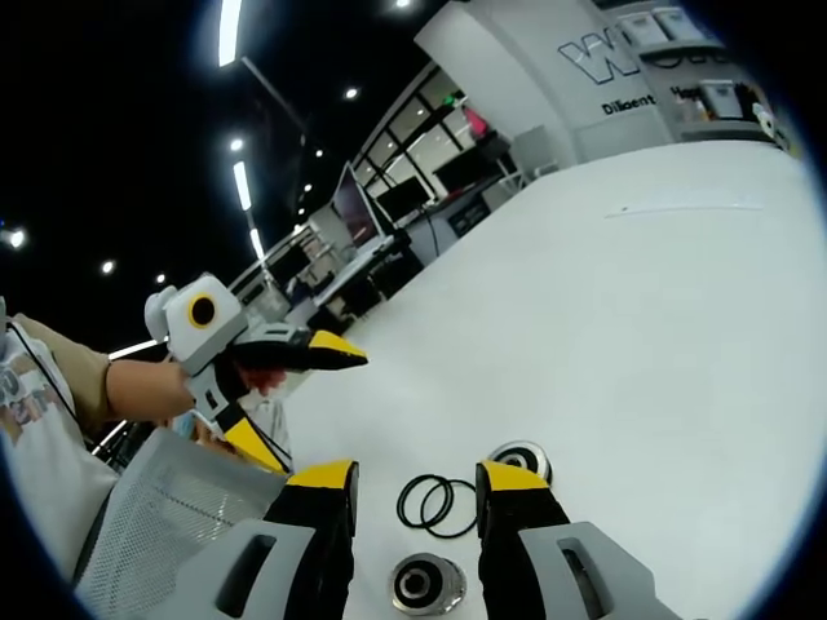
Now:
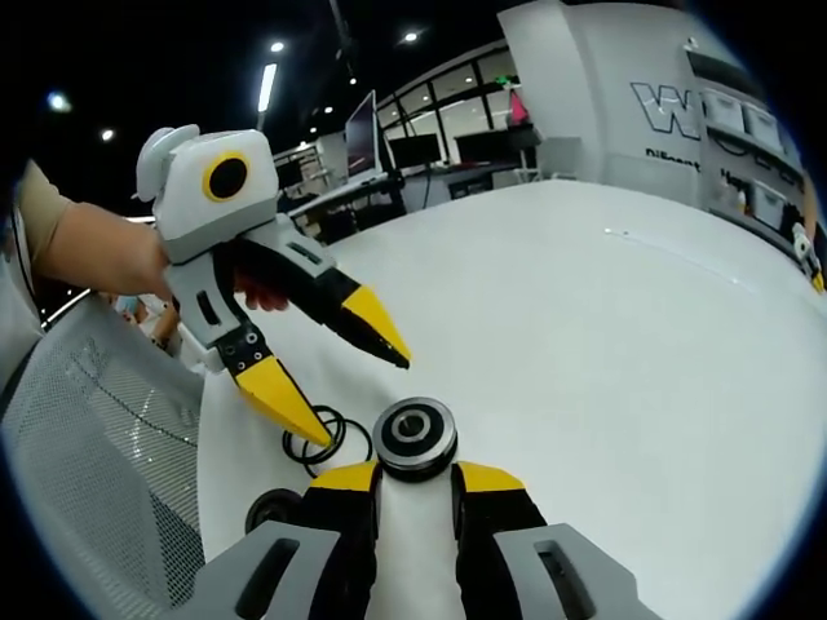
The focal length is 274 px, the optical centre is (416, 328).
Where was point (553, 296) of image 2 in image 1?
[583, 302]
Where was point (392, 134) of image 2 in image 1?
[375, 191]
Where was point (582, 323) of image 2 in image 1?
[615, 318]
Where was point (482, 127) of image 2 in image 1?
[452, 151]
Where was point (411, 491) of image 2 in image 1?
hidden
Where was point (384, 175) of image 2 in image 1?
[390, 238]
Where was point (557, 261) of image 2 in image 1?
[574, 265]
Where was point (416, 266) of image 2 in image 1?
[455, 317]
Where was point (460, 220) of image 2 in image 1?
[474, 256]
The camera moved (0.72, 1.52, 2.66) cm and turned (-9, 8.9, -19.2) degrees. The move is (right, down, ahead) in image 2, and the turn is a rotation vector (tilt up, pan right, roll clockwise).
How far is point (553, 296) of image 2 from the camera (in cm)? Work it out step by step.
Match in image 1: (583, 302)
Lens distortion: too large to triangulate
Depth by eye ≈ 22.8 cm
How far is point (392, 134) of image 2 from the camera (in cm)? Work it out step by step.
Match in image 1: (375, 191)
Lens distortion: too large to triangulate
Depth by eye ≈ 358.7 cm
